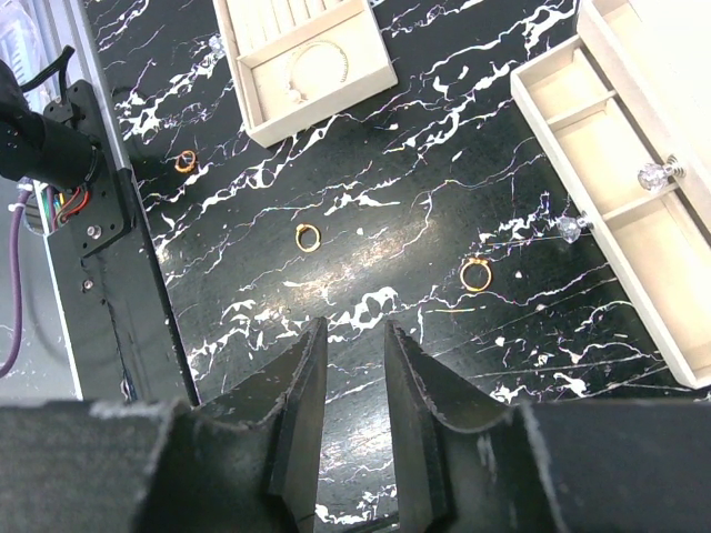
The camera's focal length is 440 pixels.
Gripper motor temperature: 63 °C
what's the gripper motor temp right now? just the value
63 °C
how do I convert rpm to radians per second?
Multiply the rpm by 2π/60, which is about 0.1047.
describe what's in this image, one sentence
A black gripper points over a dark marble-patterned surface with three loose gold-coloured rings, pale compartmented trays or drawers with clear knobs, and some wired robot hardware at the left.
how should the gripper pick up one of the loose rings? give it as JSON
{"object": "ring", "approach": "from above, fingers on either side of the band", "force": "light", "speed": "slow near the surface", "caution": "don't squeeze hard enough to bend the band"}
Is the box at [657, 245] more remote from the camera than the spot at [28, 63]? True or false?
False.
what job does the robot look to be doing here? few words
Probably sorting jewelry into a box
